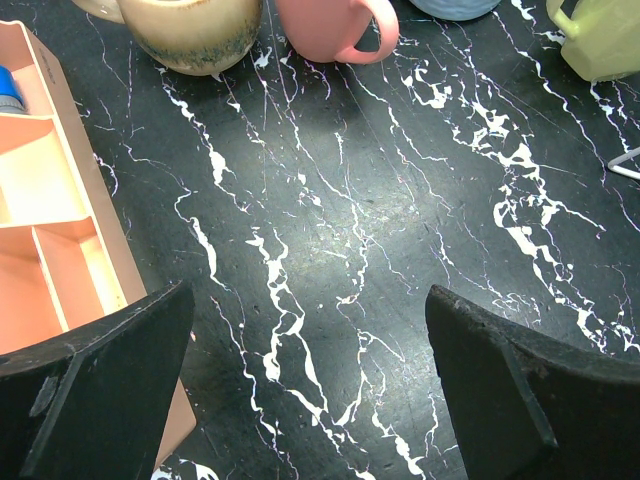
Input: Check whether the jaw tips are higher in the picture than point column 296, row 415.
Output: yes
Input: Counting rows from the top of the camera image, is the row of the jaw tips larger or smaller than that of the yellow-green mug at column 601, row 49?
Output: larger
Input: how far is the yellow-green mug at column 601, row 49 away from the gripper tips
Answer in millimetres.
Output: ~307 millimetres
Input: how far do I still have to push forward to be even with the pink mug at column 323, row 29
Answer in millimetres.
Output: ~211 millimetres
